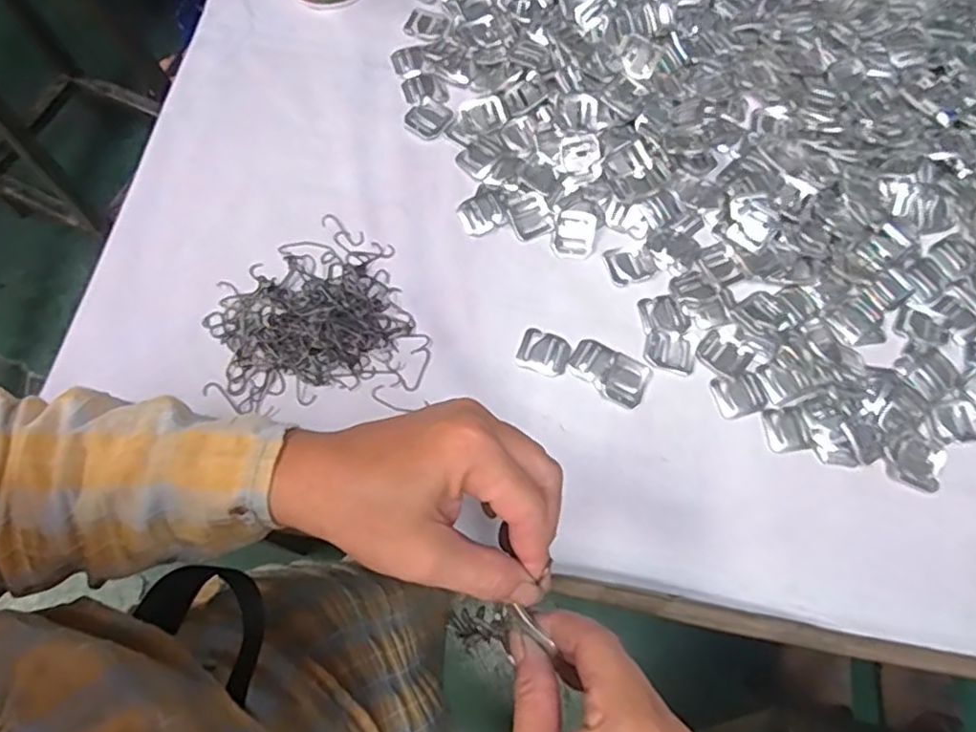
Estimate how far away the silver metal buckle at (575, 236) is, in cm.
50.6
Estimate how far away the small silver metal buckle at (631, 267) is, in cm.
49.9
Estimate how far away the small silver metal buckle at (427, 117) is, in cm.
54.4
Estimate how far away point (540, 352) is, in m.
0.47
